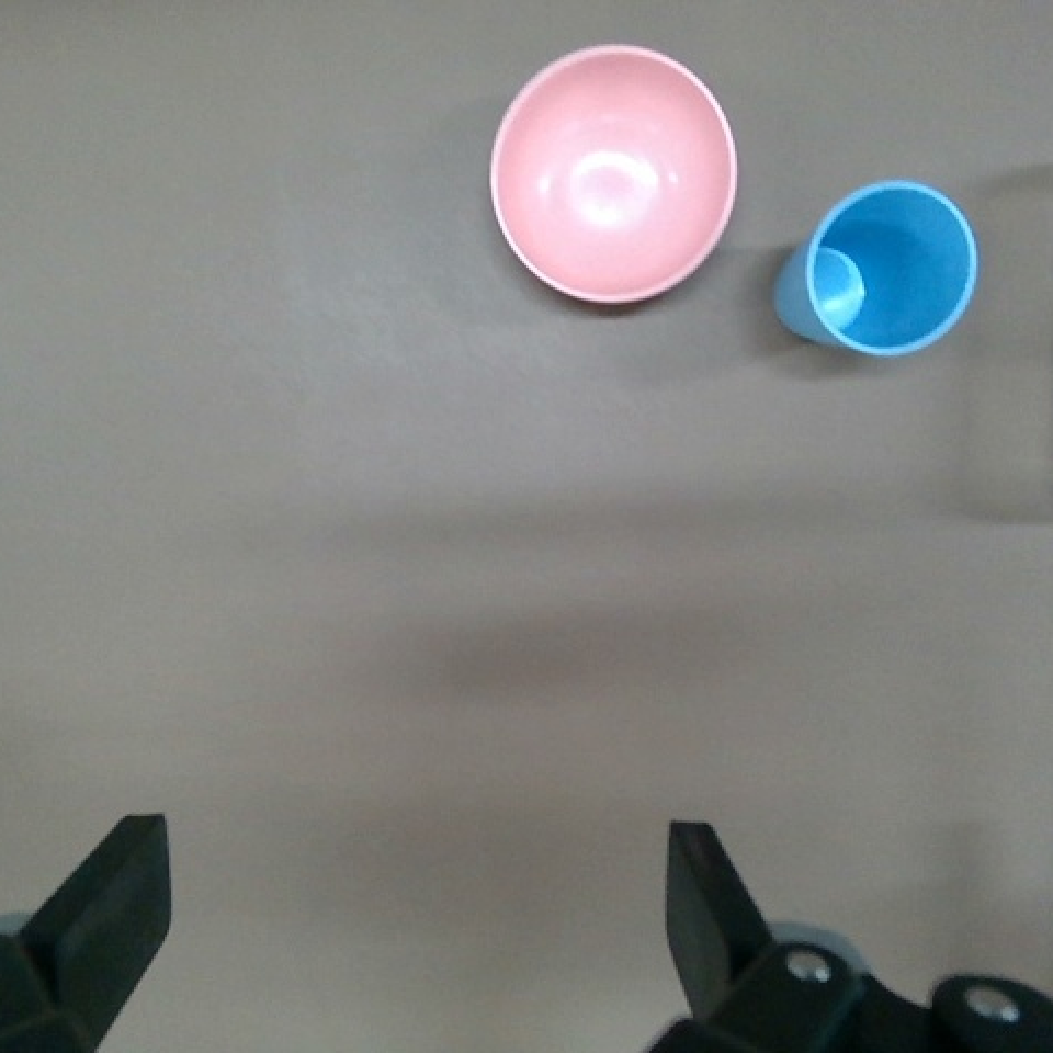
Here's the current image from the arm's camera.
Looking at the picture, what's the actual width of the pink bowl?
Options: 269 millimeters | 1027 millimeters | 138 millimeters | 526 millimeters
138 millimeters
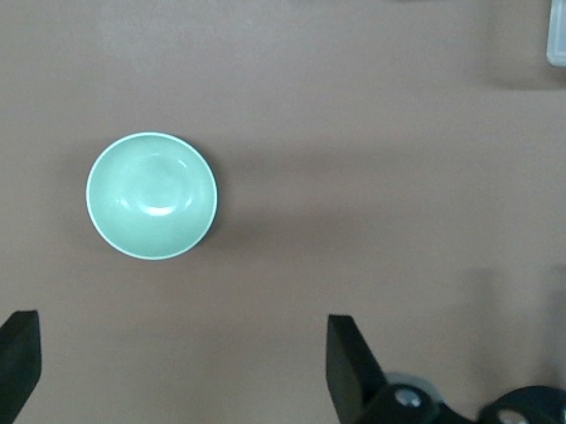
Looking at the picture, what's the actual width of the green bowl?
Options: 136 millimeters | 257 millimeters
136 millimeters
